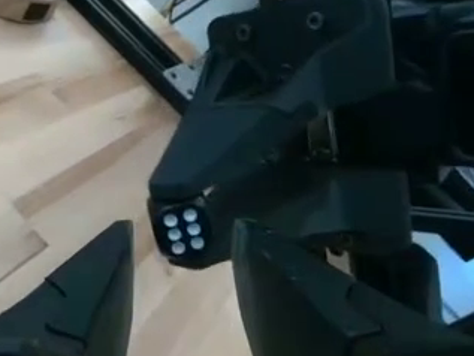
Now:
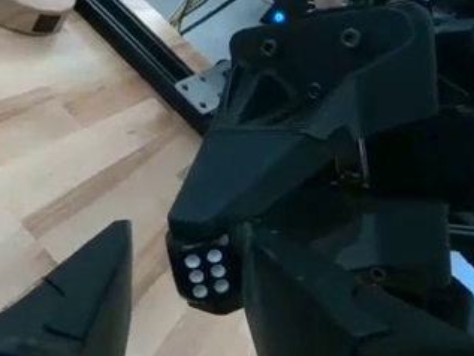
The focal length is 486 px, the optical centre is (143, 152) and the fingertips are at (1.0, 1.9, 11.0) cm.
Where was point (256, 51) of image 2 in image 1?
[232, 36]
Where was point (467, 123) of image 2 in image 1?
[423, 97]
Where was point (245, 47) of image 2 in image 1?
[222, 32]
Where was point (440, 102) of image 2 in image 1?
[397, 78]
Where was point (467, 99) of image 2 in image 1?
[423, 76]
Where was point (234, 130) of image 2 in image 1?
[210, 107]
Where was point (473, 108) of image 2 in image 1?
[428, 84]
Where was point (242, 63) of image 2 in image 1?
[219, 48]
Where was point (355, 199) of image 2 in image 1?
[322, 168]
